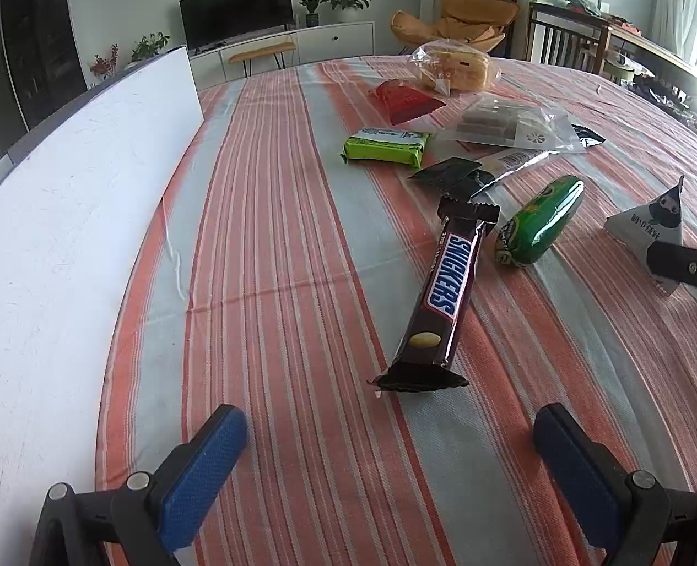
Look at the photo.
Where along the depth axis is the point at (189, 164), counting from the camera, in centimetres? 26.4cm
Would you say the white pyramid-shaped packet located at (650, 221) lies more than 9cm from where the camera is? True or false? true
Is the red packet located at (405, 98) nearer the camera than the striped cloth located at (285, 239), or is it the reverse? the striped cloth
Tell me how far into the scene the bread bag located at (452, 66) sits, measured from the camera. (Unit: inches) 11.6in
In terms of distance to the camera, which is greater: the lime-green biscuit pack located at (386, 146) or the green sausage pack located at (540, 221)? the lime-green biscuit pack
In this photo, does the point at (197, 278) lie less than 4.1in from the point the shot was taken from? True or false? false
